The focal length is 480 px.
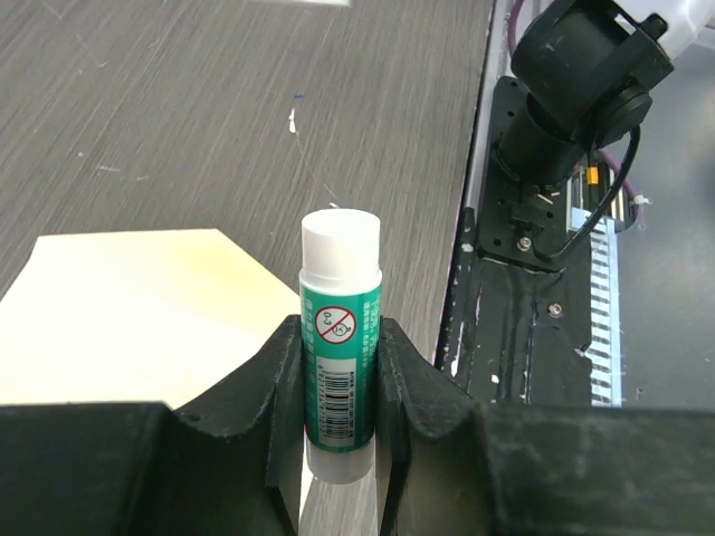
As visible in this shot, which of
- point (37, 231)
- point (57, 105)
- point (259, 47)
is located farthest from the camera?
point (259, 47)

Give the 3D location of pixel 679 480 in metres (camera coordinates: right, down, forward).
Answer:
(0.021, 0.014, 0.031)

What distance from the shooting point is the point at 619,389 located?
0.338m

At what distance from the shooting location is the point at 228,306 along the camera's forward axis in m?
0.314

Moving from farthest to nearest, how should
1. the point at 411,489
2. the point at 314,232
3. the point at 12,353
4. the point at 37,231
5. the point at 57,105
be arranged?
1. the point at 57,105
2. the point at 37,231
3. the point at 12,353
4. the point at 314,232
5. the point at 411,489

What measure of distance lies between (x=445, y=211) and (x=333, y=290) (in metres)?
0.294

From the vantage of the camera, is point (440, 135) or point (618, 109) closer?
point (618, 109)

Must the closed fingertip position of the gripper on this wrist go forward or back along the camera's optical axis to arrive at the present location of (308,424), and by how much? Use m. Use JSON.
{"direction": "back", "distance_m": 0.023}

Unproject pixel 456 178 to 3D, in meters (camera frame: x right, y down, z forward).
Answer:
(0.082, -0.075, 0.404)

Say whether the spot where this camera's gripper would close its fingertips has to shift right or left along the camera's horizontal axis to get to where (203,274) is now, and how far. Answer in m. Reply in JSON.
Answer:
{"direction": "left", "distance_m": 0.095}

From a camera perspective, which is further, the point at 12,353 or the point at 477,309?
the point at 477,309

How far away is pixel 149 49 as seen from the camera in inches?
16.28

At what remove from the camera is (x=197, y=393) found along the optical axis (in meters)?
0.290

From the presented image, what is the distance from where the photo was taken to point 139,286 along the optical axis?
1.020 ft

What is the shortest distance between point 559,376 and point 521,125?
7.33 inches

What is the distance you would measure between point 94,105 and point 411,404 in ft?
1.305

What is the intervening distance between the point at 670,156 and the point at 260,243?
390 millimetres

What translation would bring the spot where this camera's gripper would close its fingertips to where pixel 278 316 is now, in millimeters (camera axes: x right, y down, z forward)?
(-46, 13, 167)

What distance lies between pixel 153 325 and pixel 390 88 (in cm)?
28.9

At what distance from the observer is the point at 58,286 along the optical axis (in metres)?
0.303

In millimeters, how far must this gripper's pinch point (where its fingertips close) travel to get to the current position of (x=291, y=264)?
199

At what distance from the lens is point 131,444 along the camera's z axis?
0.035 m

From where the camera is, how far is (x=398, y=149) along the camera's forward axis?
40.8 cm

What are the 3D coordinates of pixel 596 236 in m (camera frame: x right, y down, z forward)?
(0.195, -0.026, 0.398)

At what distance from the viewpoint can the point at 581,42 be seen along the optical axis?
0.944 ft

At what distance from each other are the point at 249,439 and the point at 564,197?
396mm

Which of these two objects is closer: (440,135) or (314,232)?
(314,232)
